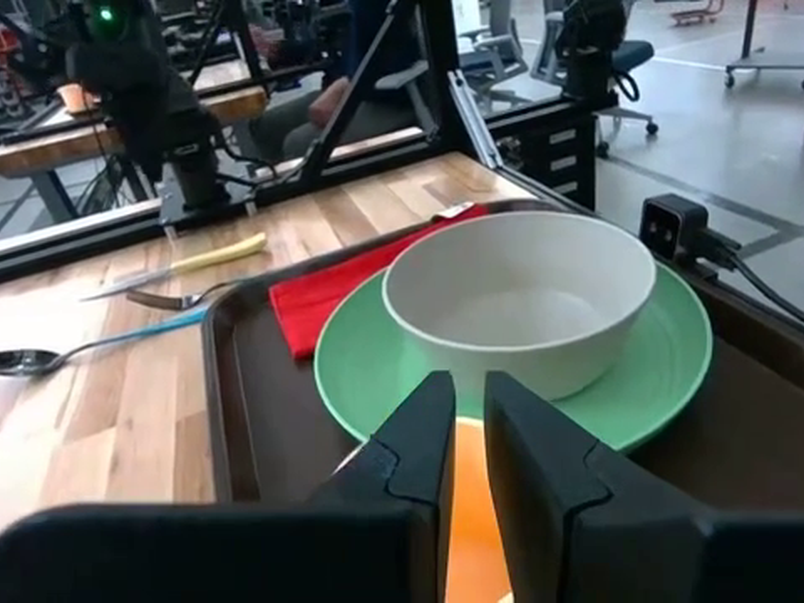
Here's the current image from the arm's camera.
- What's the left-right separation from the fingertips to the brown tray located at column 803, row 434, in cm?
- Right: 20 cm.
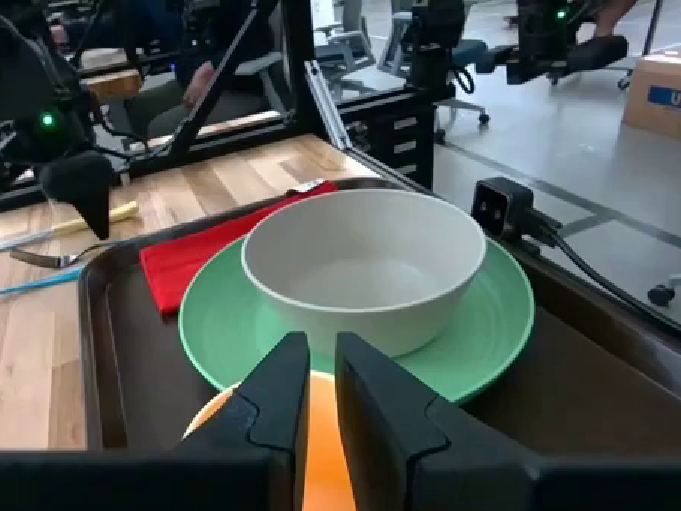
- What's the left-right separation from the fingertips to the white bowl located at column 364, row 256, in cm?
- Right: 6 cm.
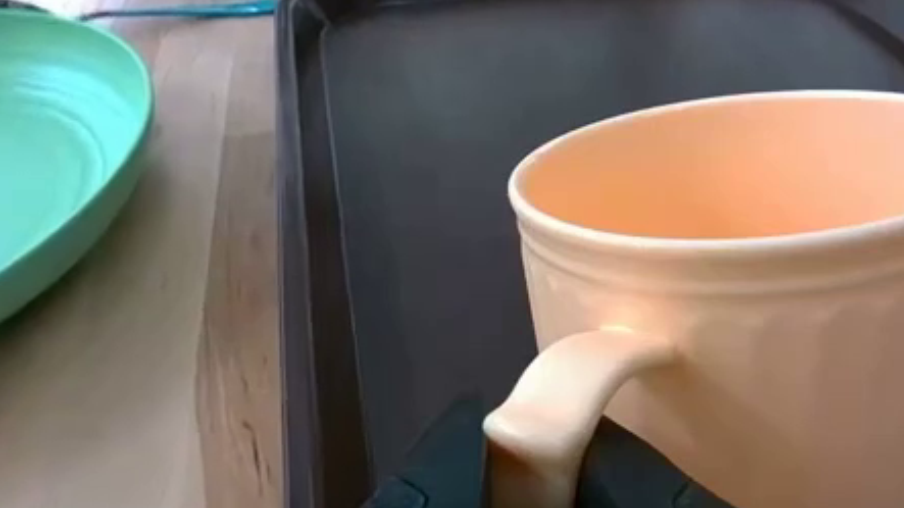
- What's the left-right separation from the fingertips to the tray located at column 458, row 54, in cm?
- Left: 2 cm.
